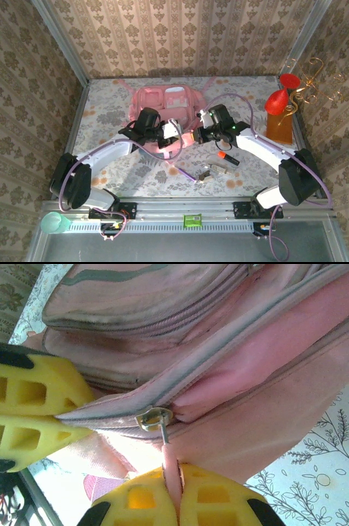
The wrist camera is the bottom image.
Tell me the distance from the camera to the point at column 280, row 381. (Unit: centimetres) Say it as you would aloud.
nine centimetres
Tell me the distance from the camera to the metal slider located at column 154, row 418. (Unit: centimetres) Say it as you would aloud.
eight centimetres
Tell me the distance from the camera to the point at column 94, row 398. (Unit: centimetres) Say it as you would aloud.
eleven centimetres
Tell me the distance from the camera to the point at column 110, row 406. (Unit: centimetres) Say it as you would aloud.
nine centimetres
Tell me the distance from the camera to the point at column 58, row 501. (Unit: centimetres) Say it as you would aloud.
thirty-one centimetres
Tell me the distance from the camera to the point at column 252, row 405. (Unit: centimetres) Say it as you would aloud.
ten centimetres
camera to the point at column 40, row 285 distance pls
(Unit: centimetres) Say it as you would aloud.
forty-nine centimetres
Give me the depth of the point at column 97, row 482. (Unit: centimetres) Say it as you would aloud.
twenty-eight centimetres
